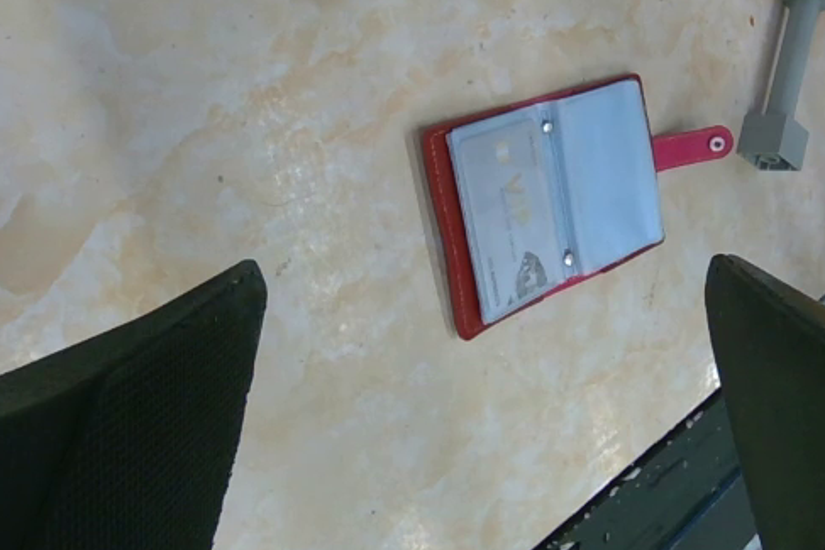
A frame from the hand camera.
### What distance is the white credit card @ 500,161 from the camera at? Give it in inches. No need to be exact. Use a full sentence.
In this image, the depth of the white credit card @ 500,161 is roughly 14 in.

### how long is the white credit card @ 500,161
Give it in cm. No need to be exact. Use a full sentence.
The object referred to as the white credit card @ 500,161 is roughly 9 cm long.

